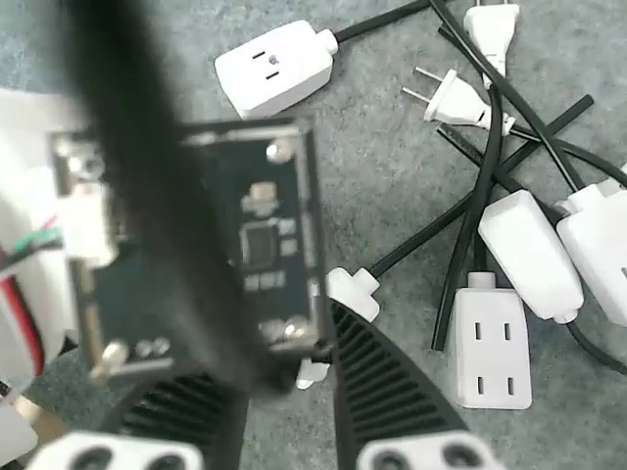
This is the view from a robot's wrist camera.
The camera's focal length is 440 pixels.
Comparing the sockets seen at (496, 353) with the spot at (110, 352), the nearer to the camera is the spot at (110, 352).
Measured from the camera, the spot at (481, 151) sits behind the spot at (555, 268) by 36 mm.
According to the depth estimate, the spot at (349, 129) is 216 mm from the camera.
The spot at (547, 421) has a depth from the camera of 195 mm.
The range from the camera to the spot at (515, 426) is 195 mm.
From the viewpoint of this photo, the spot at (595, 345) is 197 mm away.
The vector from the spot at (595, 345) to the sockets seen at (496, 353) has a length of 53 mm.
